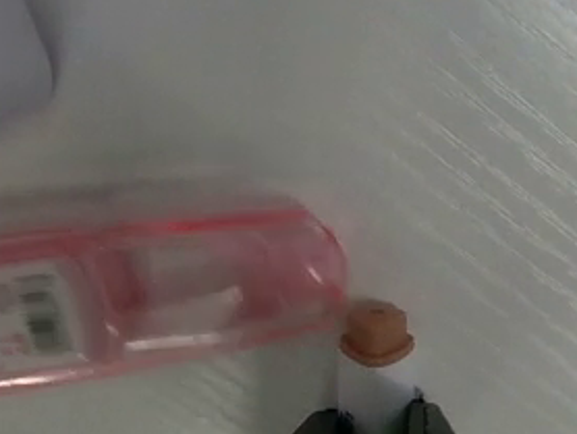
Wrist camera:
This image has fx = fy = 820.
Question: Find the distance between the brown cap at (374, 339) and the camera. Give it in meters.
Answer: 0.140 m.

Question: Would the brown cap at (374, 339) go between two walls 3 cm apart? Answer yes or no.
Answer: Yes.

